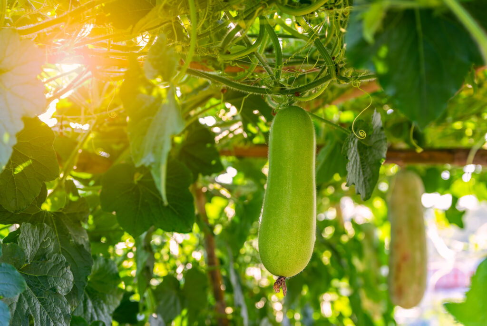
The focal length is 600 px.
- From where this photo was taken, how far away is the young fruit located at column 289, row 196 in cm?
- around 83.0 centimeters
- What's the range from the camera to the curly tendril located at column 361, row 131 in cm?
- around 99.6 centimeters
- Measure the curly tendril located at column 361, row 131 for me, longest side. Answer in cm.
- around 9.4 centimeters
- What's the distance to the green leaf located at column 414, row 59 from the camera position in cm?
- around 63.3 centimeters
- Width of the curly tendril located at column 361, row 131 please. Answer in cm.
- around 2.0 centimeters
